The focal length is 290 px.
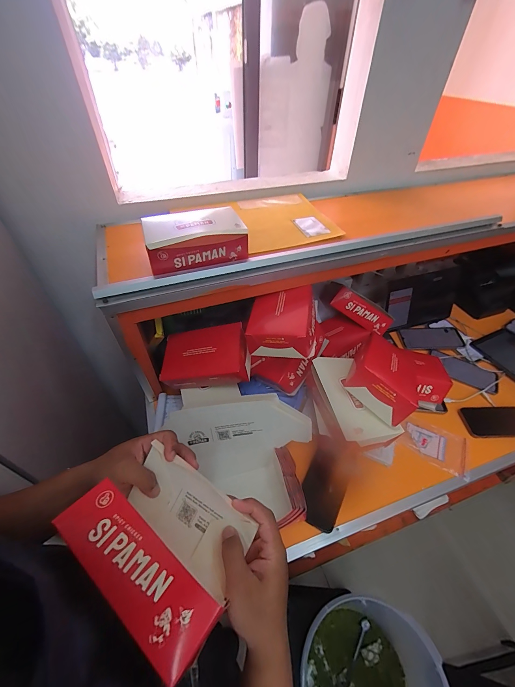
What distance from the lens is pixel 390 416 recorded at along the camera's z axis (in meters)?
0.504

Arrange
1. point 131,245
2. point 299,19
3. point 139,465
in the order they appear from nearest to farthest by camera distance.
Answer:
point 139,465, point 131,245, point 299,19

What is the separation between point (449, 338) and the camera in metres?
0.839

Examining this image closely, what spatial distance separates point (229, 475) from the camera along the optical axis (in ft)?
1.890

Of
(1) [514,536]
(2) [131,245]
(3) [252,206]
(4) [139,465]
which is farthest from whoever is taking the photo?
(1) [514,536]

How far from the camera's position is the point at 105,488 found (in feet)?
1.008

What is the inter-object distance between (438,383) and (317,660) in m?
0.683

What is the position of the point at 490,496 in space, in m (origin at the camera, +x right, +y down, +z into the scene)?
(1.181, 0.774, 1.458)

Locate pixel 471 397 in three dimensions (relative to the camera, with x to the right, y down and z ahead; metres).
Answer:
(0.525, 0.132, 0.708)

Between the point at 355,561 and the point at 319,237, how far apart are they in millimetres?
1685

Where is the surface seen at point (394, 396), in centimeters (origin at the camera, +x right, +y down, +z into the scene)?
(23.1, 9.0, 48.5)

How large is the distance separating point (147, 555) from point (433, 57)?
40.73 inches

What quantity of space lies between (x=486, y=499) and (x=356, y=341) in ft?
4.561

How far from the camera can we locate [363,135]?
72.5 cm

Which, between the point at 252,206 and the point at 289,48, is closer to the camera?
the point at 252,206

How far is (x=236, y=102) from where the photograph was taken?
1909 mm

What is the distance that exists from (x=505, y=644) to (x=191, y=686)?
1.324m

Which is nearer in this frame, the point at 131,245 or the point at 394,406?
the point at 394,406

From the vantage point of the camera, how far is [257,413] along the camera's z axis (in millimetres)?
515

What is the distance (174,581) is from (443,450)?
0.604 metres

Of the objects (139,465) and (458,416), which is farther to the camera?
(458,416)

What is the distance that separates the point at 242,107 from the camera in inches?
76.17

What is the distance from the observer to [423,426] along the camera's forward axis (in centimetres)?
66.1
